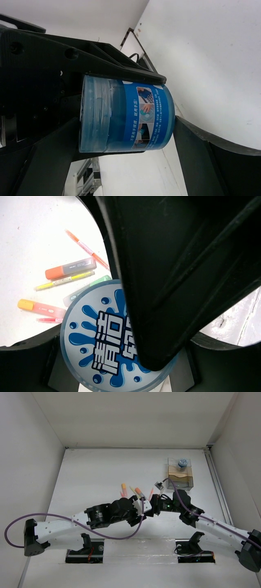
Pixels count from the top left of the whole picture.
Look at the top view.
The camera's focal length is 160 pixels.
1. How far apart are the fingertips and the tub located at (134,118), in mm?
About 32 mm
